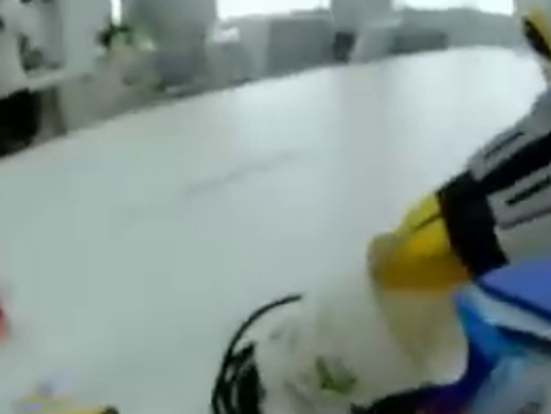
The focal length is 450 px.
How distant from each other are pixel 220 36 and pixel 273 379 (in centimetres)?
323.0

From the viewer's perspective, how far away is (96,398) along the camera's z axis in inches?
10.27

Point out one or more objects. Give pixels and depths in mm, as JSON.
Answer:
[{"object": "cup", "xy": [330, 358], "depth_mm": 170}, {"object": "desk", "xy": [307, 148], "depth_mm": 658}]

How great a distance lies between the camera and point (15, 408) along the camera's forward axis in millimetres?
254

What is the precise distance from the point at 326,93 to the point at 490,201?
888 mm

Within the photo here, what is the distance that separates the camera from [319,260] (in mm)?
379

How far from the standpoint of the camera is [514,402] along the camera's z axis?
199 mm

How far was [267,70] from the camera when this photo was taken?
2.675 m

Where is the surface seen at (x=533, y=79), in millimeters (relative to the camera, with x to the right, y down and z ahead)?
(720, -379, 1093)

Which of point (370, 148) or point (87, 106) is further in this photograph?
point (87, 106)

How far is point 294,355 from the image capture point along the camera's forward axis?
7.16 inches

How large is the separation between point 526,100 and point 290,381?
91.5 cm

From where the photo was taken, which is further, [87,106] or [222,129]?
[87,106]

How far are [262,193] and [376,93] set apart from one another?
1.849 feet

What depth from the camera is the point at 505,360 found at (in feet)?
0.642

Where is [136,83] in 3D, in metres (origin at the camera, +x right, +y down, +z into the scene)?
(-1.052, -0.897, 3.118)

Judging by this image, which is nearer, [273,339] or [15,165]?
[273,339]

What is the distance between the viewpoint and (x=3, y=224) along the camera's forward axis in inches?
21.75
